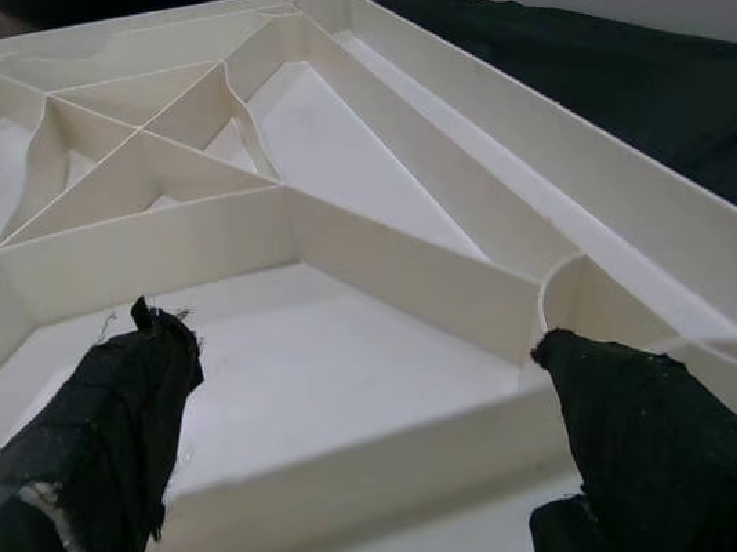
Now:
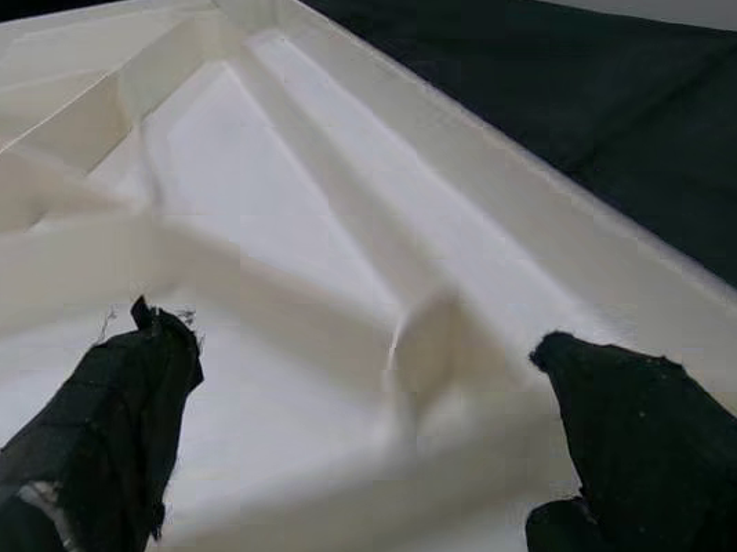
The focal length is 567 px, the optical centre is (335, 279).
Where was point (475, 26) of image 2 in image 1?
[549, 44]
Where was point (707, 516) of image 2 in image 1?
on the gripper
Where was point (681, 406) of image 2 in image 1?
on the gripper
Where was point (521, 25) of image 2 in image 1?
[597, 45]
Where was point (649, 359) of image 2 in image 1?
on the gripper
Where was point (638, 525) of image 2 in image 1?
on the gripper
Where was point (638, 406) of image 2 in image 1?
on the gripper
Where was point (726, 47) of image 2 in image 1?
out of view
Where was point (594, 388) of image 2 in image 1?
on the gripper
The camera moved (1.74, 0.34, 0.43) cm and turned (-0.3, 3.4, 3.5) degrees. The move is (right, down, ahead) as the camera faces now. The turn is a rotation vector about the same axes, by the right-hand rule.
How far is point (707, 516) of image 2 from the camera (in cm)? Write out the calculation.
Same point in image 1: it moves with the camera, so can't triangulate
Estimated depth ≈ 6.2 cm
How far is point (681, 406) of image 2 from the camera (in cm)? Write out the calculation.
Same point in image 1: it moves with the camera, so can't triangulate
Estimated depth ≈ 7.0 cm
